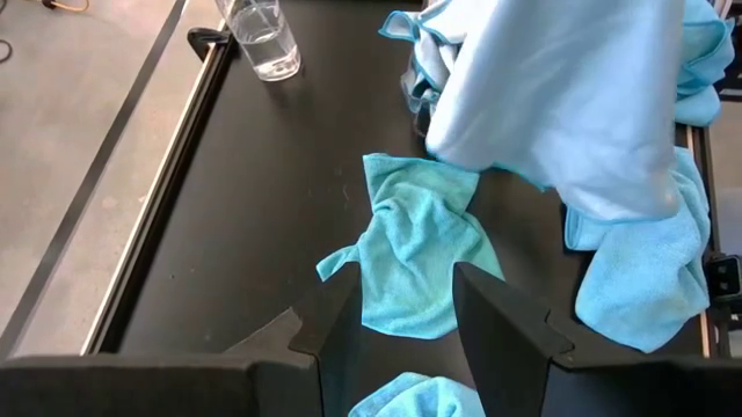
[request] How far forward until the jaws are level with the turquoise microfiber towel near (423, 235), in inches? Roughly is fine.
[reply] Roughly 13 in.
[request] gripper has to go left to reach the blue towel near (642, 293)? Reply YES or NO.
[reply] NO.
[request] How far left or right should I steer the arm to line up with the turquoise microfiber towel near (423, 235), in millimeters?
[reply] Right 51 mm.
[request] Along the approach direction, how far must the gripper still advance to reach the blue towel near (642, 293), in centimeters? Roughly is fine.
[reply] Roughly 25 cm.
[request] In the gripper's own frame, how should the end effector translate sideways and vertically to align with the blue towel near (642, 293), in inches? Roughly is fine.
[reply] Right 11 in and down 6 in.
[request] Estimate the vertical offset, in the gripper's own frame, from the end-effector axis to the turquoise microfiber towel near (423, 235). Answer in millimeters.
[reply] Down 133 mm.
